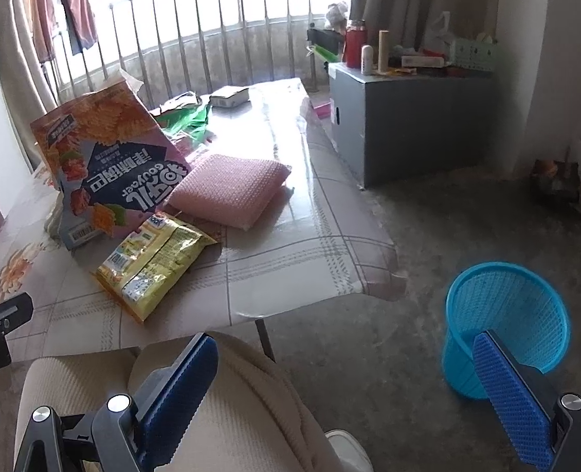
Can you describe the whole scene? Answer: A table with a clear plastic cover holds several packages, including a large standing bag, a gold packet and a pink bubble-textured pouch. A grey cabinet with bottles and other items on top stands behind it, and a blue bin sits on the dark floor to the right. Blue-padded gripper fingers reach in from the bottom of the view, above a beige cushioned surface.
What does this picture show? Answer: It shows a gripper's view of a room with packages on a covered table, a cabinet and a bin on the floor.
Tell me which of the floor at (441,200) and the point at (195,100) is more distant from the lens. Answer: The floor at (441,200).
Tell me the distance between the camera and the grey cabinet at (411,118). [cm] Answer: 96.2 centimetres.
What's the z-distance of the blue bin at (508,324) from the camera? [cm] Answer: 54.5 centimetres.
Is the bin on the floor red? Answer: No, it's blue.
